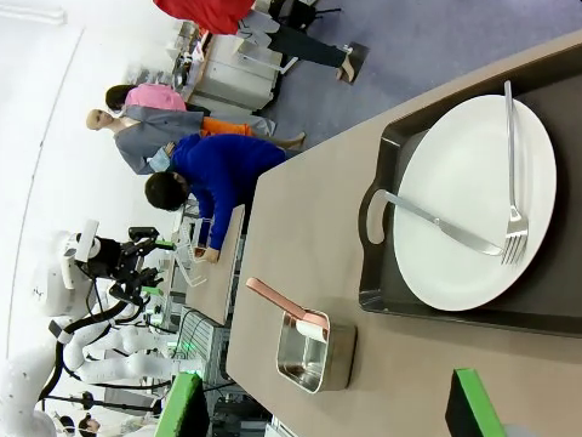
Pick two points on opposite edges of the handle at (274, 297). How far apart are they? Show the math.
True size ≈ 10.8 cm
Opposite edges: (247, 279), (303, 316)
Size in pixels = √((303 − 247)² + (316 − 279)²) = 67 px
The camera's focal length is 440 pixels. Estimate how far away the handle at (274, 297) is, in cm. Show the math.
Distance = focal length × true size ÷ size in pixels = 440 × 10.8 ÷ 67 = 70.9 cm
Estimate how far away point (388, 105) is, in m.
2.38
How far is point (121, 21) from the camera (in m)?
4.30
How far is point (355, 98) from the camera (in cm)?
274.8
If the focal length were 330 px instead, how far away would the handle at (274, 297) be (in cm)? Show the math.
Distance = focal length × true size ÷ size in pixels = 330 × 10.8 ÷ 67 = 53.2 cm
